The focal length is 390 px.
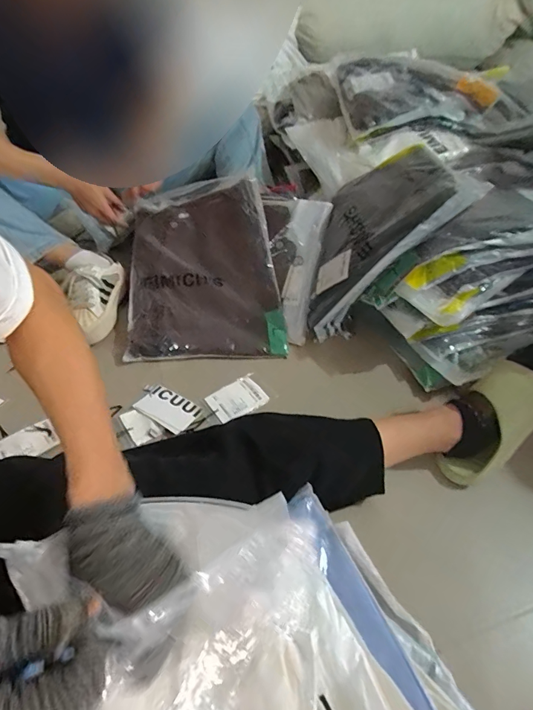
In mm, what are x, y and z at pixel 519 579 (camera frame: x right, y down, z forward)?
(345, 307, 533)

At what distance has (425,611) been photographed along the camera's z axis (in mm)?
525

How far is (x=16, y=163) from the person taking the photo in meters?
0.850

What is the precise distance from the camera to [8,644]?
20.2 centimetres

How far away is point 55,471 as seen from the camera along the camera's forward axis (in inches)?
18.64

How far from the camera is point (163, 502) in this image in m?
0.364

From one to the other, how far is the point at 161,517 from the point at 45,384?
159 millimetres

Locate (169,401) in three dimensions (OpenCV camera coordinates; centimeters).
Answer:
(-17.3, 8.4, 69.7)

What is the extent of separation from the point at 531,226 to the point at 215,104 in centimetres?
97.4

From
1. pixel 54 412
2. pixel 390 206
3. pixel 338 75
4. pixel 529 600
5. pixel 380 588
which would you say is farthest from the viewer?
pixel 338 75

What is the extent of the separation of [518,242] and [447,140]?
0.455 metres

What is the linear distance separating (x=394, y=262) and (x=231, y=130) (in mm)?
783

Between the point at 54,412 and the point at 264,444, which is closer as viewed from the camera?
the point at 54,412

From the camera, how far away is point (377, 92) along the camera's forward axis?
3.547 feet

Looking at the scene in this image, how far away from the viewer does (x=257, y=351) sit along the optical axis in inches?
30.90

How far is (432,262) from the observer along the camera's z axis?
2.287ft

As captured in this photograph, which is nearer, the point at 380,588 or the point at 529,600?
the point at 380,588

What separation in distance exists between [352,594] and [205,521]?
0.186m

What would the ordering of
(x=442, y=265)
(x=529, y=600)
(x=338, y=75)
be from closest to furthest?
(x=529, y=600) < (x=442, y=265) < (x=338, y=75)

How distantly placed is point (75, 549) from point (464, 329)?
0.746 m

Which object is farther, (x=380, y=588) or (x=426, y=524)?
(x=426, y=524)

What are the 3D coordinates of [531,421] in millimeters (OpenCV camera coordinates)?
(394, 99, 580)

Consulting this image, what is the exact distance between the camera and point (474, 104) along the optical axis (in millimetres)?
1015
